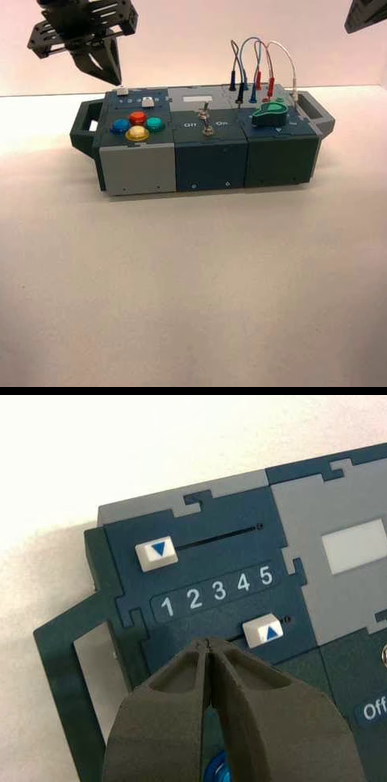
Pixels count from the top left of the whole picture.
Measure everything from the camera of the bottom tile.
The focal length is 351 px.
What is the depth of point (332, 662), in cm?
20.8
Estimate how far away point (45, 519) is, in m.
0.253
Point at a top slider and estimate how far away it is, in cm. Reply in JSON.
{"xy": [156, 553], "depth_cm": 17.0}
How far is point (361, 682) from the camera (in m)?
0.213
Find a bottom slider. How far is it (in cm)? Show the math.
Location: (263, 630)
Endpoints: (245, 636), (280, 623)
Size in pixels = sqrt((280 - 245)^2 + (636 - 623)^2) = 37 px
Real size: about 2.0 cm
Depth = focal length * real size / size in pixels = 351 * 2.0 / 37 = 19.0 cm
